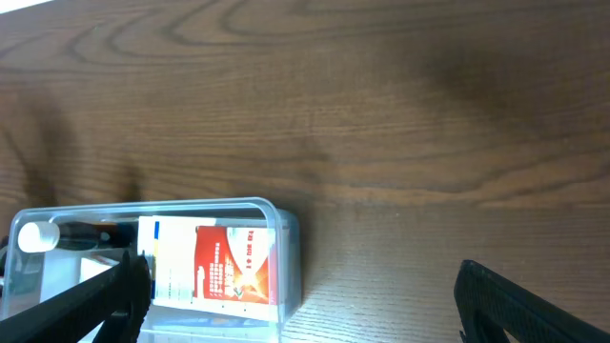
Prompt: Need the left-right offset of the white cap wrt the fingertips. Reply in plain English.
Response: I need to move sideways to line up with the white cap, and the move is 26.0cm left.

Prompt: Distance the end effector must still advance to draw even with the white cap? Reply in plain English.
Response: Looking down the gripper's axis, the fingertips are behind the white cap by 17.5cm.

